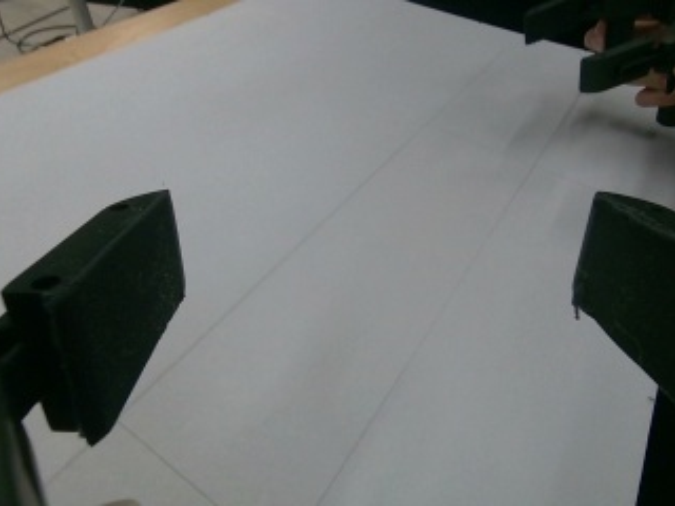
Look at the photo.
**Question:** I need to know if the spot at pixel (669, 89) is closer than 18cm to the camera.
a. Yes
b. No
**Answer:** b.

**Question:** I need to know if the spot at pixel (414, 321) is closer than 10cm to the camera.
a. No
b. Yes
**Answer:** a.

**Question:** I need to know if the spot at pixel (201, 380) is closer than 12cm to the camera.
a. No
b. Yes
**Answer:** a.

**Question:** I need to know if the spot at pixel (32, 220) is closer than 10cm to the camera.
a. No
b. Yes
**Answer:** a.

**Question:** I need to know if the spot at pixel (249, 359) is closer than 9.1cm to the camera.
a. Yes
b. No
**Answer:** b.

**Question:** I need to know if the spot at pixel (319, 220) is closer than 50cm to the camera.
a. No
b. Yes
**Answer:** b.

